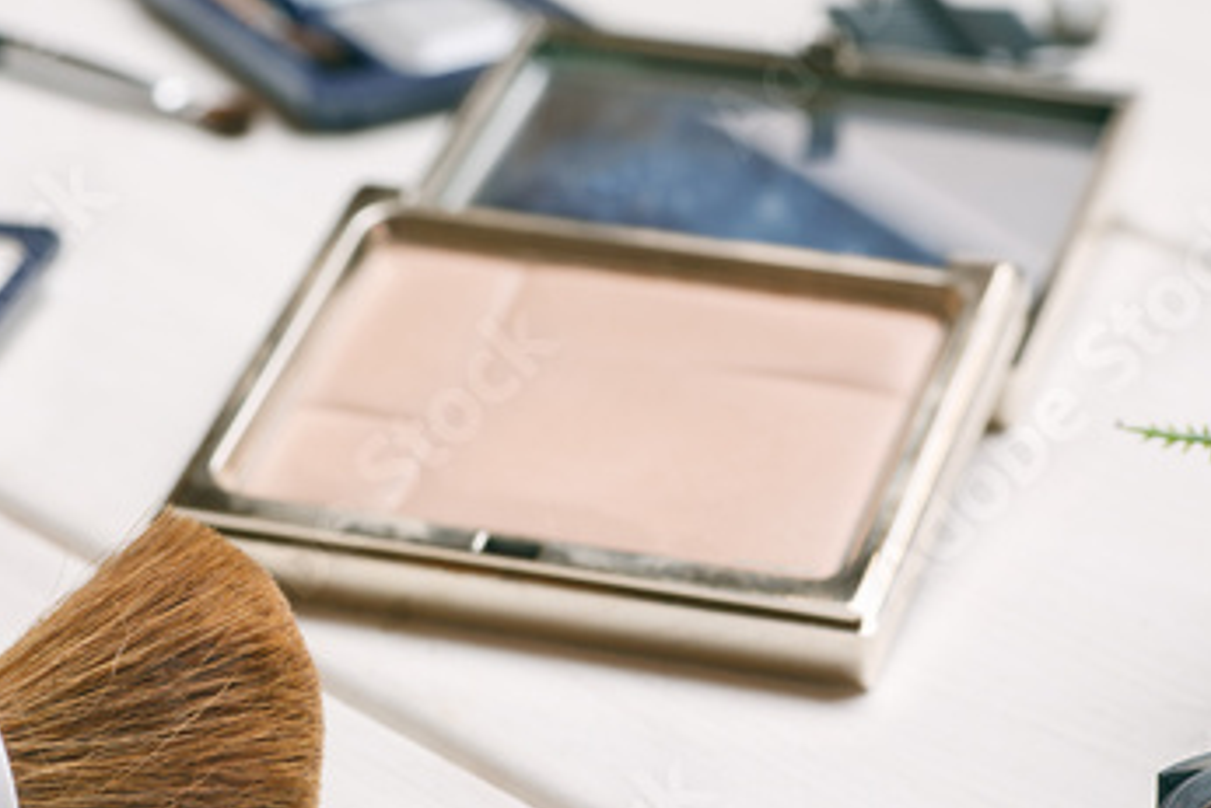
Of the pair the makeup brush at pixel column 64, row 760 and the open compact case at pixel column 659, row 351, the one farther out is the open compact case.
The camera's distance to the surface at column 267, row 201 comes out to 0.48 m.
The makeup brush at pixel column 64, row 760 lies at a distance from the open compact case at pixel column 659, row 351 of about 0.10 m.
